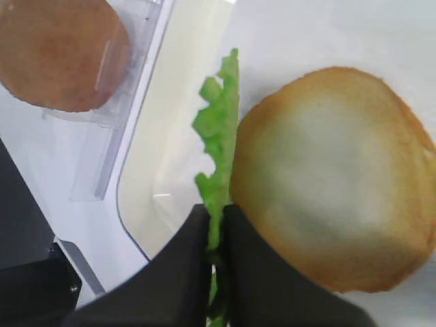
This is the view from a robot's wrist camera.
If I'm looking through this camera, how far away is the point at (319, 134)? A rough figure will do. approx. 6 in
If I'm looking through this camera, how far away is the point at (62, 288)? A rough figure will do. approx. 15 in
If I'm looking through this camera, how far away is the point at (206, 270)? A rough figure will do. approx. 4 in
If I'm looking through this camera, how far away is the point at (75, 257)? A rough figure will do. approx. 15 in
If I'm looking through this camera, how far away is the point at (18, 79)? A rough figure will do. approx. 9 in
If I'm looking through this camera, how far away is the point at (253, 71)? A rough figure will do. approx. 7 in
